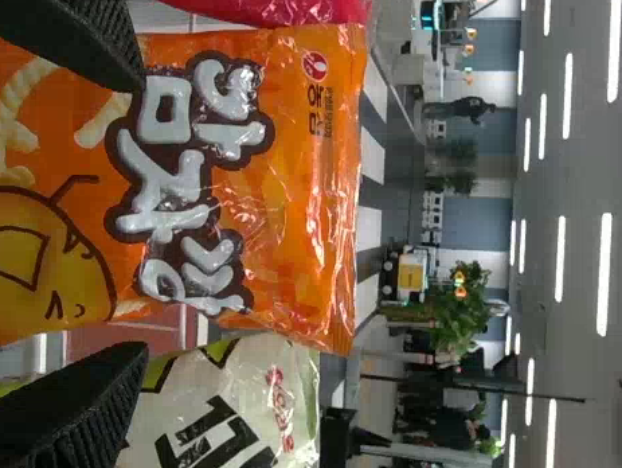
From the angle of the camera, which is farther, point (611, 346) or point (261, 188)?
point (611, 346)

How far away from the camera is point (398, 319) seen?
6.22m

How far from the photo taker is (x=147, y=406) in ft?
0.87

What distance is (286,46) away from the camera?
25.3 cm

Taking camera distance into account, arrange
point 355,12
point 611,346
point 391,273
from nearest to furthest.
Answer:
point 355,12
point 611,346
point 391,273

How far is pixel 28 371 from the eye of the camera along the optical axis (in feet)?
1.09

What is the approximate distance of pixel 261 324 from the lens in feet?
0.89

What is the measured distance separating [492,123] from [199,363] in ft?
25.74

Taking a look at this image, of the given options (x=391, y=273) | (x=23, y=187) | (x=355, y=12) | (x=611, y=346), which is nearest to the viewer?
(x=23, y=187)

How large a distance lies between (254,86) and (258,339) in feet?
0.45

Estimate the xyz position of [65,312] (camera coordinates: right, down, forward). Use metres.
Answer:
(-0.104, 0.033, 0.234)

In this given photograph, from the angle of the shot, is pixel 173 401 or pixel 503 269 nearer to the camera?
pixel 173 401

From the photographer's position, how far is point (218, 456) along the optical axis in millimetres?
260

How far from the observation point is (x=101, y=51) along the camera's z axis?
0.444 feet

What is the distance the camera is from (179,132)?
232 mm

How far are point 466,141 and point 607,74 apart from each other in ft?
10.11

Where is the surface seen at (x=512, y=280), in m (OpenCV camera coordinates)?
(2.901, 0.672, 7.444)

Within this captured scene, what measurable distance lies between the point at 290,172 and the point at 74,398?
0.14m

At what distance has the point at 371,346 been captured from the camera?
598.8 cm

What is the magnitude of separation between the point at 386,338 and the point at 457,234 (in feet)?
7.34

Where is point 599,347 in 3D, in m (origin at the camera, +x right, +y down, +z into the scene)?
(2.606, 1.032, 4.603)

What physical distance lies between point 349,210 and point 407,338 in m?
6.37

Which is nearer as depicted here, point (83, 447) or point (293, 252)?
point (83, 447)
